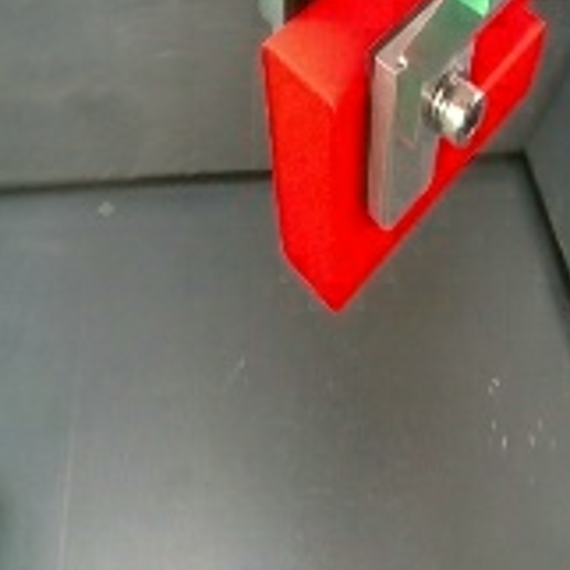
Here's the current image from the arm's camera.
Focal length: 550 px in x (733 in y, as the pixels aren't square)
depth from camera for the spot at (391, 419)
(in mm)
256 mm

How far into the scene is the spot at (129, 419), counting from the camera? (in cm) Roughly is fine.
26 cm

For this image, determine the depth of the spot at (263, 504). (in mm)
240 mm

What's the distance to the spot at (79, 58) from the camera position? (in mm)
298 mm

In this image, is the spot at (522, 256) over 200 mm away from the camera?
yes

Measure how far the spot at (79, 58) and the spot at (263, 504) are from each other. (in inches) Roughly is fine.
8 in

